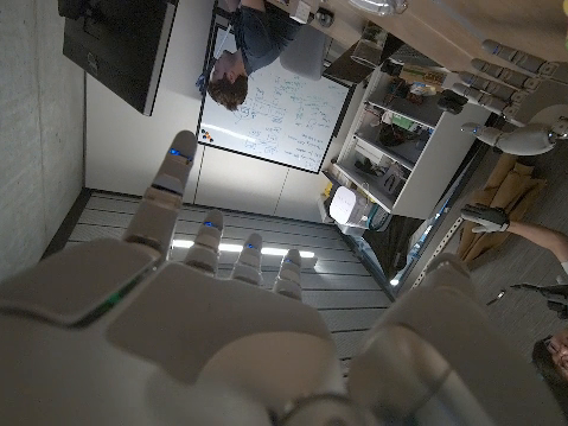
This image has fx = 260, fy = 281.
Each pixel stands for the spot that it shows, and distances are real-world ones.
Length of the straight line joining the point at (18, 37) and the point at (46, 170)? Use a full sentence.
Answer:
The segment joining the point at (18, 37) and the point at (46, 170) has a length of 2.2 feet.
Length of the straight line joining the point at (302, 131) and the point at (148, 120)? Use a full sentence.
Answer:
The segment joining the point at (302, 131) and the point at (148, 120) has a length of 4.3 feet.
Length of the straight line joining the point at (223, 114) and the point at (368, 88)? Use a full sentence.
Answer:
The segment joining the point at (223, 114) and the point at (368, 88) has a length of 4.7 feet.
